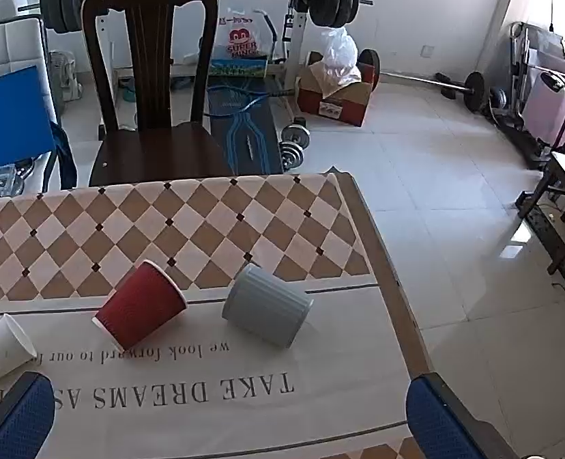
### Work out how far the spot at (x=144, y=213) is from the camera's viewpoint.
(A) 0.71m
(B) 0.32m
(A)

### Depth reading at the spot at (x=307, y=37)?
(A) 1.31m
(B) 2.18m
(B)

### which one closer to camera, the spot at (x=138, y=423) or the spot at (x=253, y=6)?
(A) the spot at (x=253, y=6)
(B) the spot at (x=138, y=423)
(B)

### I'd like the distance from the camera to the spot at (x=536, y=44).
(A) 2.47m
(B) 1.23m
(A)

### Which is farther out, the spot at (x=419, y=414) or the spot at (x=523, y=162)?
(A) the spot at (x=419, y=414)
(B) the spot at (x=523, y=162)
(B)

### What's the length of the vector from the spot at (x=536, y=44) to the spot at (x=253, y=6)?
(A) 2.05m
(B) 5.77m
(C) 4.09m
(D) 2.90m
(A)

### What's the length of the vector from the spot at (x=144, y=213) to the spot at (x=307, y=37)?
(A) 0.58m
(B) 1.84m
(C) 1.03m
(D) 3.29m
(B)

